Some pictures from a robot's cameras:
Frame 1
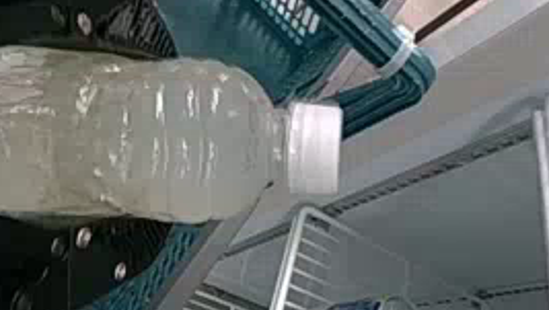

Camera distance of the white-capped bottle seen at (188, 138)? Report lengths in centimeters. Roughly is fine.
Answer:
Approximately 14 cm.
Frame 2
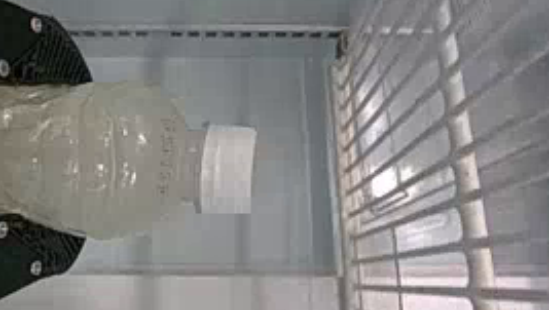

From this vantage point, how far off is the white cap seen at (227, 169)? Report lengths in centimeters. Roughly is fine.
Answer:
Approximately 14 cm.
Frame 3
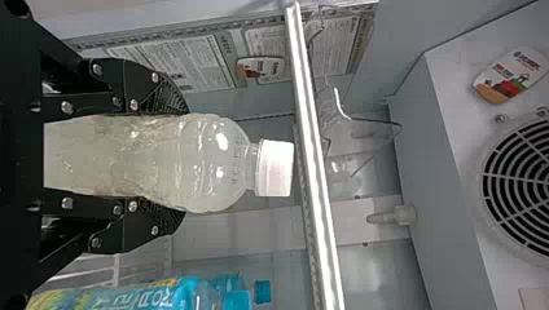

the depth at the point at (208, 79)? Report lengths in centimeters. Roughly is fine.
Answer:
Approximately 44 cm.
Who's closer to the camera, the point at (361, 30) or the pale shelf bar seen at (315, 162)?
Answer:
The pale shelf bar seen at (315, 162).
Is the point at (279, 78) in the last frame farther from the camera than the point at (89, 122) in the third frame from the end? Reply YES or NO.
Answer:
YES.
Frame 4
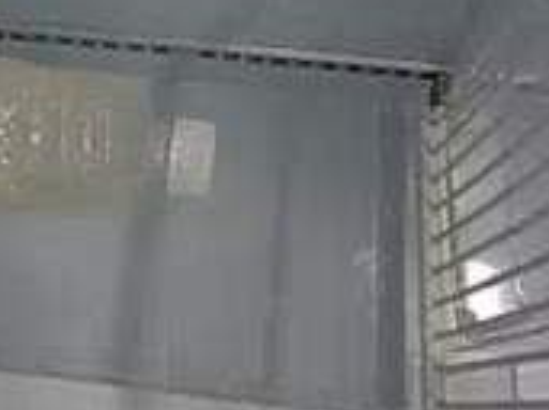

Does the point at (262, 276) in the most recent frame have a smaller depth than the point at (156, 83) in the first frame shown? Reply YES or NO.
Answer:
NO.
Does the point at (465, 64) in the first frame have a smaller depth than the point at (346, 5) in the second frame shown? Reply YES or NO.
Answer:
YES.
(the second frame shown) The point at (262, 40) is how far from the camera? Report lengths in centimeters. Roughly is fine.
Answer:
Approximately 36 cm.
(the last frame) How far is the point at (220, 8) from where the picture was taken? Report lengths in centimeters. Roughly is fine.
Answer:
Approximately 35 cm.
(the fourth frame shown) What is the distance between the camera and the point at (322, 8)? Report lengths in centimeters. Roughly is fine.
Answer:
Approximately 35 cm.
